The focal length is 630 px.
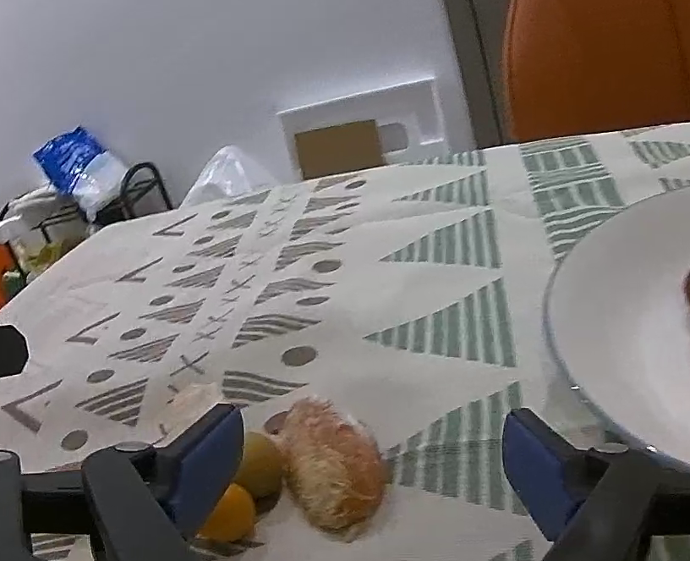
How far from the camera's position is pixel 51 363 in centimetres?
39.4

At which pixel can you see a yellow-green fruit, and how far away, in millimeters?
(260, 461), 244 millimeters

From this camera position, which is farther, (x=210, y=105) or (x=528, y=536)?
(x=210, y=105)

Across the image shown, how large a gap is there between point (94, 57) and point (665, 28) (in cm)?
171.2

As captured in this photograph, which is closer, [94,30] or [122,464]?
[122,464]

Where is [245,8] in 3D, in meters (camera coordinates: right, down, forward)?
(-0.284, -0.760, 1.641)

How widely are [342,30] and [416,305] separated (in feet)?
4.795

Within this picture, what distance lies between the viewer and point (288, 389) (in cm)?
30.4

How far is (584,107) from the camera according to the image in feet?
2.105

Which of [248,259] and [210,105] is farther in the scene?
[210,105]

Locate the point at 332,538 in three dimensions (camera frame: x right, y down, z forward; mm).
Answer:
(-5, 94, 217)

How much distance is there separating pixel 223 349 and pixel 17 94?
2044mm

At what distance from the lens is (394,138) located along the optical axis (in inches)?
67.53

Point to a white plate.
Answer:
(632,385)

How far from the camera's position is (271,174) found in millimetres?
1871

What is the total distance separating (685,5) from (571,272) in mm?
589

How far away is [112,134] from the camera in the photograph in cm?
193.4

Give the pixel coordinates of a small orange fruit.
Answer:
(231, 512)

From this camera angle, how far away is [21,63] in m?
1.869

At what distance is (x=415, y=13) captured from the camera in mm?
1555
